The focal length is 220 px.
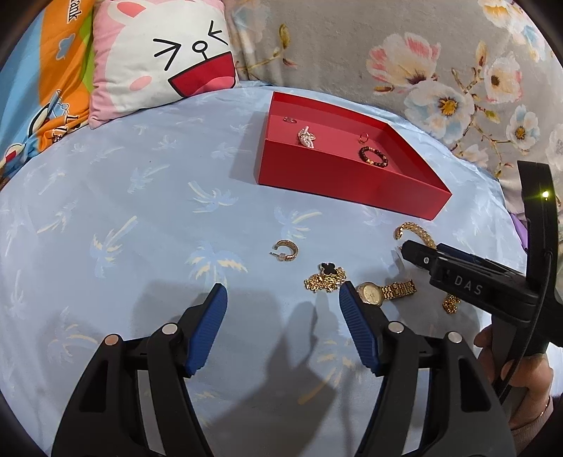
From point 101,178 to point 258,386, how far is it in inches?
9.73

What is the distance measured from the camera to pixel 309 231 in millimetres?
184

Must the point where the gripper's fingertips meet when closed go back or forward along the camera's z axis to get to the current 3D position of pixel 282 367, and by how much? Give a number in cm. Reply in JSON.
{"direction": "back", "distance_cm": 2.5}

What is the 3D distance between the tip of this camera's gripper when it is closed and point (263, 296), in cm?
1.6

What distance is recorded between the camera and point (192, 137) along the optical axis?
0.258m

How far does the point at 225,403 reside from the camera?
84 mm

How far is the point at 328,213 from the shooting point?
0.207 metres

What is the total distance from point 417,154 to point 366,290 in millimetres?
267

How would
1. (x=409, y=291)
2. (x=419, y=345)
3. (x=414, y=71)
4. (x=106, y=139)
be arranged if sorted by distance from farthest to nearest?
(x=414, y=71) → (x=106, y=139) → (x=409, y=291) → (x=419, y=345)

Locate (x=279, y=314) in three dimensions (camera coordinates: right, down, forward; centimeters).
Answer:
(-0.2, 5.4, 12.9)

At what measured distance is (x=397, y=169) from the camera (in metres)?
0.327

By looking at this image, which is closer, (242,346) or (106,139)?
(242,346)

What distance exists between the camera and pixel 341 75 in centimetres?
44.6

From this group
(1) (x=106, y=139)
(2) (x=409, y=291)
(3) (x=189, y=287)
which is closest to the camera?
(3) (x=189, y=287)

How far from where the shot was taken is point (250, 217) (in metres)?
0.180

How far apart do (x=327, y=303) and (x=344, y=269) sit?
3.5 cm

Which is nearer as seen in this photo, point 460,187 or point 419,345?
point 419,345

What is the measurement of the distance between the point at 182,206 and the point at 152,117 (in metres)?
0.254

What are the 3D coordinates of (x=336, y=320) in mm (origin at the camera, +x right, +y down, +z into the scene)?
(36, 62, 133)

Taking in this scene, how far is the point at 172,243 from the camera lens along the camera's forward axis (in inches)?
5.73

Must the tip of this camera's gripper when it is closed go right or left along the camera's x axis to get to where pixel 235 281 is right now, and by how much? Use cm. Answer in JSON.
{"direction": "left", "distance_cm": 3.1}

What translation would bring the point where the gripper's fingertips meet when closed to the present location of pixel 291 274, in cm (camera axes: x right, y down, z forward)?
(0.7, -0.2, 2.1)

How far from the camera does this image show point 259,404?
88mm

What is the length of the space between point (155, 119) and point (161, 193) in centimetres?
21.8

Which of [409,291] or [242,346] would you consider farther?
[409,291]

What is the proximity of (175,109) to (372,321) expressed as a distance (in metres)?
0.432

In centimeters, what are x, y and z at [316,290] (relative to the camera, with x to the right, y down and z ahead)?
(2.4, 4.3, 14.6)
